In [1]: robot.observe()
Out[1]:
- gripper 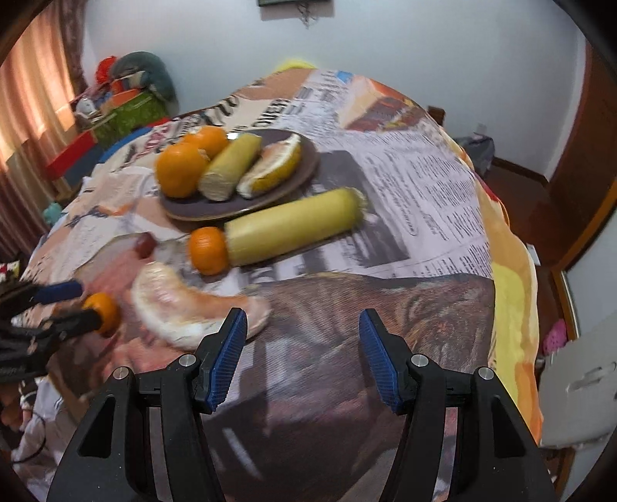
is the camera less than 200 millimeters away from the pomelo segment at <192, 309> Yes.
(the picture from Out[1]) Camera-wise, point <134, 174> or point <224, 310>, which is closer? point <224, 310>
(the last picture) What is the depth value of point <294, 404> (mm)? 117
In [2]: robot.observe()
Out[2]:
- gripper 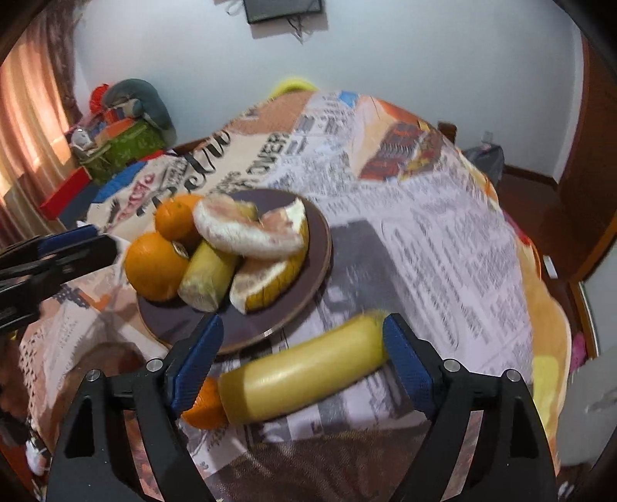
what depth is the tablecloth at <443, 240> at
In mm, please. 199
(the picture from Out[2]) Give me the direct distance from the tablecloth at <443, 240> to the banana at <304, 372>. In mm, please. 174
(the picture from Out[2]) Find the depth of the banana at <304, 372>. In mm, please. 119
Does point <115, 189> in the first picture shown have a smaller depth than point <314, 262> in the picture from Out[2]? No.
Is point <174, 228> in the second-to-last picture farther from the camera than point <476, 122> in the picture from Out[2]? No.
